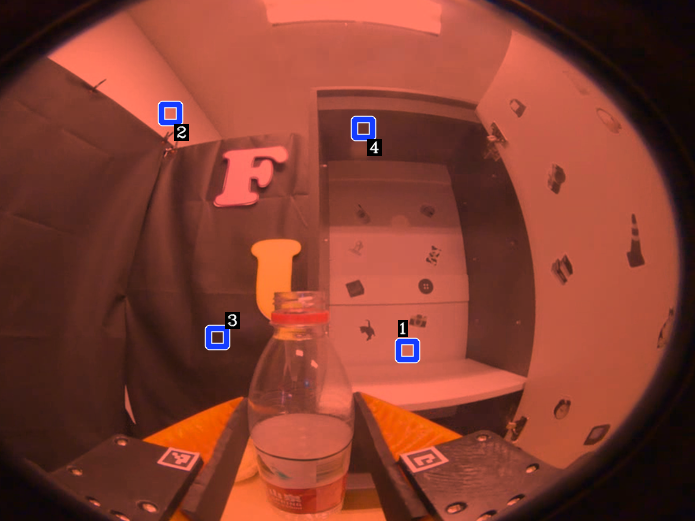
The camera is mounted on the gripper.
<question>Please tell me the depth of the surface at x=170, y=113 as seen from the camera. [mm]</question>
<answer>roughly 1231 mm</answer>
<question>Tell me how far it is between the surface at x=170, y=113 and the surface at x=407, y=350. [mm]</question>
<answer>roughly 2176 mm</answer>
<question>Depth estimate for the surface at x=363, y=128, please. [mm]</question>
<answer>roughly 521 mm</answer>
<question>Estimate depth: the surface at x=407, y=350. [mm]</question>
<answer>roughly 593 mm</answer>
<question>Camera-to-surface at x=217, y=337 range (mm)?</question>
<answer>roughly 696 mm</answer>
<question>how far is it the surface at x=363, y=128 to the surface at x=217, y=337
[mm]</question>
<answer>roughly 802 mm</answer>
